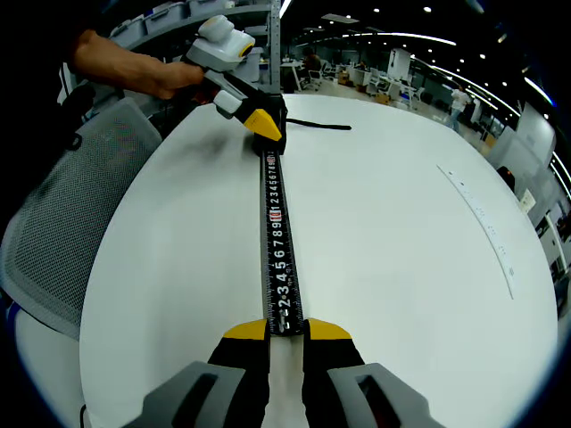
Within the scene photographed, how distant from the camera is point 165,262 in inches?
6.03

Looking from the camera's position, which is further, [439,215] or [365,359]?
[439,215]

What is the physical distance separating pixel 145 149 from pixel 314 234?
0.397 meters

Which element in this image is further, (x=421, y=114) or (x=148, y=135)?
(x=421, y=114)

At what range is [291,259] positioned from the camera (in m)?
0.143

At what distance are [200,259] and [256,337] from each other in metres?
0.103

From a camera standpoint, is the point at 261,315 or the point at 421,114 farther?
the point at 421,114

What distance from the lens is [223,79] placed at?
0.180 meters

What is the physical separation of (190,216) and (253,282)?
10.6 centimetres

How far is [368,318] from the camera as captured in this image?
12.9 centimetres

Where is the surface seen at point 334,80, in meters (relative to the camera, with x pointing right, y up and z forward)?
(1.244, 3.996, 3.871)

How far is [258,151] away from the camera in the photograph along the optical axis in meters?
0.257

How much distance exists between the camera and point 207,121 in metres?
0.374

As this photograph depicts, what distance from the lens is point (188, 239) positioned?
6.70 inches

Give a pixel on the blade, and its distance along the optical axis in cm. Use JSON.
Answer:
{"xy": [277, 259], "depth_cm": 14.2}

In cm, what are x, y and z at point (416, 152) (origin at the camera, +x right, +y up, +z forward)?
(27.0, 16.0, 30.8)

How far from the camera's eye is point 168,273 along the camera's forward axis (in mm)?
146

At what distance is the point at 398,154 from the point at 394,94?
466.8cm
